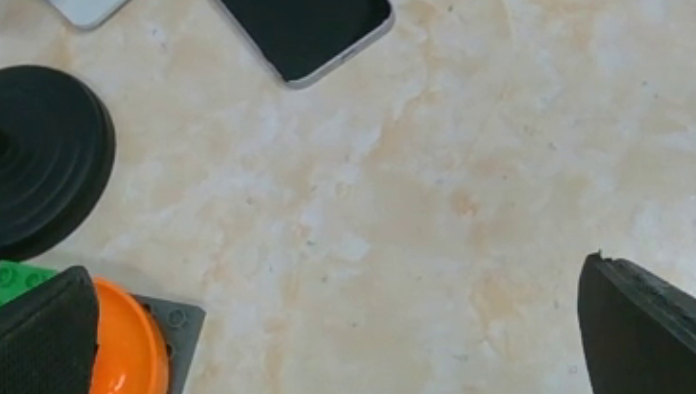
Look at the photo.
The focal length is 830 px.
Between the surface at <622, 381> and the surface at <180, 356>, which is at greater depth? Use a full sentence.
Between the surface at <622, 381> and the surface at <180, 356>, the more distant from the lens is the surface at <180, 356>.
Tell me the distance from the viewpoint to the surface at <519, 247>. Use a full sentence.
The z-distance from the camera to the surface at <519, 247> is 0.373 m.
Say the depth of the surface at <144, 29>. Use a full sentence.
The surface at <144, 29> sits 0.464 m from the camera.
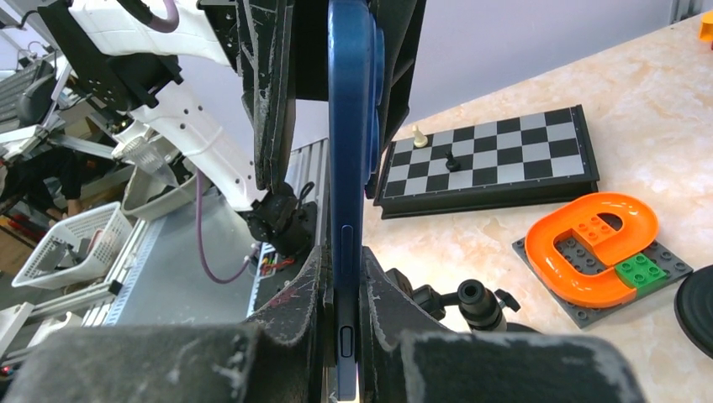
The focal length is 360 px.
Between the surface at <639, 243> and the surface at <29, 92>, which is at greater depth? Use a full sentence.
Between the surface at <639, 243> and the surface at <29, 92>, the more distant from the lens is the surface at <29, 92>.
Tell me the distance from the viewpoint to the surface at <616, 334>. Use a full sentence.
The z-distance from the camera to the surface at <616, 334> is 0.371 m.
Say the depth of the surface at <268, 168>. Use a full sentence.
The surface at <268, 168> sits 0.110 m from the camera.
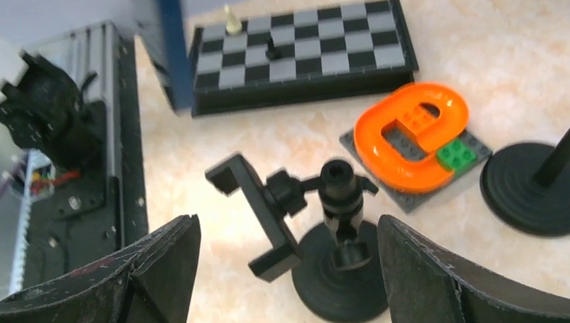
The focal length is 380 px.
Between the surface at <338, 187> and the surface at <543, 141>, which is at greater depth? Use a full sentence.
Between the surface at <338, 187> and the surface at <543, 141>, the more distant from the lens is the surface at <543, 141>.
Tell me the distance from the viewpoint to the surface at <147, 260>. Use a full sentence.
The z-distance from the camera to the surface at <147, 260> is 0.100 m.
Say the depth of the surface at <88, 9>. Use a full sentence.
The surface at <88, 9> sits 0.689 m from the camera.
